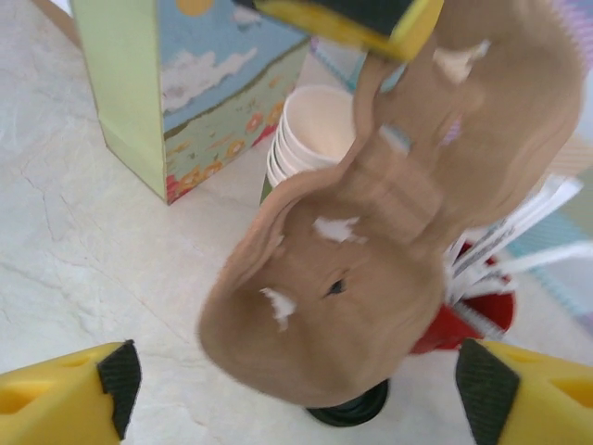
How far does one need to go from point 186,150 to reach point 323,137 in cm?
14.0

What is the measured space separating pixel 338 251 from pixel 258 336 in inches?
2.26

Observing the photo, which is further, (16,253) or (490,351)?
(16,253)

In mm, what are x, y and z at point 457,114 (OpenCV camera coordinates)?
(86, -57, 188)

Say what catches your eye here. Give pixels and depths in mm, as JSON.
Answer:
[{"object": "printed box", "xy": [185, 83], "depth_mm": 294}]

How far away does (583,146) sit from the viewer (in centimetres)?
43.8

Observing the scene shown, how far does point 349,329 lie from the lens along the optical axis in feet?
0.609

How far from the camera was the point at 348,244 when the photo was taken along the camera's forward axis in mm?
187

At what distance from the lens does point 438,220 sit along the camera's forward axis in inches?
6.82

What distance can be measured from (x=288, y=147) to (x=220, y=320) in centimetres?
19.4

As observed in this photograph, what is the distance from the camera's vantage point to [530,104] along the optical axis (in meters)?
0.167

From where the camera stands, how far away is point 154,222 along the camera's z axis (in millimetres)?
410

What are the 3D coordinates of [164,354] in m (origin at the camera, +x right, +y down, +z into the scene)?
(-0.123, 0.126, 0.349)

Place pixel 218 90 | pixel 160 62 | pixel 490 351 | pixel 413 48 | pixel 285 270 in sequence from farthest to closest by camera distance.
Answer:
pixel 218 90, pixel 160 62, pixel 285 270, pixel 413 48, pixel 490 351

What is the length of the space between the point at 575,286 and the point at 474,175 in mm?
487

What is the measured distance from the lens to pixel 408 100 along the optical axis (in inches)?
7.21

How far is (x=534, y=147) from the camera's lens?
0.166 metres

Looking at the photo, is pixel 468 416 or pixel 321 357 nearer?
pixel 468 416
